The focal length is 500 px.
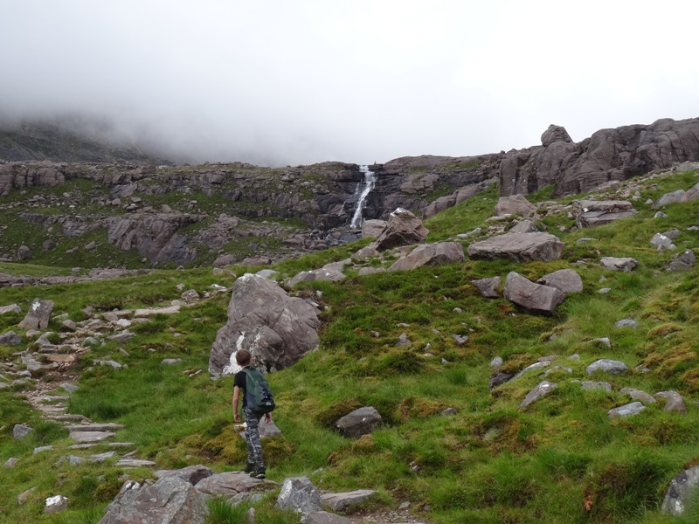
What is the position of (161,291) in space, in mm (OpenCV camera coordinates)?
(-11169, 1736, 29812)

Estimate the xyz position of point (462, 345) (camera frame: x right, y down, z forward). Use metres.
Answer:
(3.88, 2.86, 17.23)

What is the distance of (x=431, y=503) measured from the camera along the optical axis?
26.6ft

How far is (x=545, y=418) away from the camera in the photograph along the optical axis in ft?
30.9

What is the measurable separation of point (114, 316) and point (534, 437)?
2188 cm

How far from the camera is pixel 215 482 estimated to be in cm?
904

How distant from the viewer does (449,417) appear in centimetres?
1118

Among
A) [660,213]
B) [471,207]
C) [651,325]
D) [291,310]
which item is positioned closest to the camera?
[651,325]

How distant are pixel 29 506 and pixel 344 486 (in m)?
5.80

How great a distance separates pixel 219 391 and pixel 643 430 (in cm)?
1253

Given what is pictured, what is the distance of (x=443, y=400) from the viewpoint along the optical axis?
12.8m

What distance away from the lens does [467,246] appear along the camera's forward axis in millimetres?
30266

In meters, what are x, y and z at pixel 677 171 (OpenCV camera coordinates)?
(28.56, -7.87, 43.75)

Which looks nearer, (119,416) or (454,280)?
(119,416)

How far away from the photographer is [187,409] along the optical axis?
15570 millimetres

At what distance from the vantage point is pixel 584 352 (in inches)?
508

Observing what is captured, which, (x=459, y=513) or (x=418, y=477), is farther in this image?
(x=418, y=477)

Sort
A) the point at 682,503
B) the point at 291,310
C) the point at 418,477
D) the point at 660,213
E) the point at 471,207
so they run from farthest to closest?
the point at 471,207 > the point at 660,213 > the point at 291,310 > the point at 418,477 > the point at 682,503

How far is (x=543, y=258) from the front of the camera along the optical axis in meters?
23.6

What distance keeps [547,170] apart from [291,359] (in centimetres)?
5470

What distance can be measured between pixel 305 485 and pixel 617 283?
55.5 ft

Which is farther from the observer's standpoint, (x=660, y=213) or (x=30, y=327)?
(x=660, y=213)

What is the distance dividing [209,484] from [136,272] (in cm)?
6839
